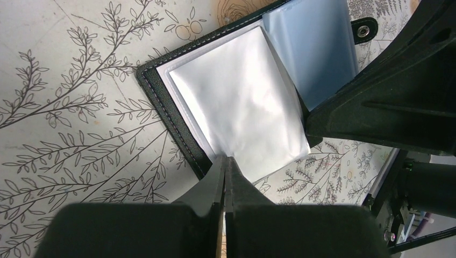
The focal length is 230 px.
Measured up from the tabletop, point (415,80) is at 8.5 centimeters.
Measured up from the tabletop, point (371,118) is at 6.5 centimeters.
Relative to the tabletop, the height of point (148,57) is 0.0 centimeters.
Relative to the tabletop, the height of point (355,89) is 6.3 centimeters.
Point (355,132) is 5.7 centimeters above the tabletop.
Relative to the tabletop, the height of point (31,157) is 0.0 centimeters.
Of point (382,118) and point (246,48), point (246,48) is lower.
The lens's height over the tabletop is 13.2 centimeters.
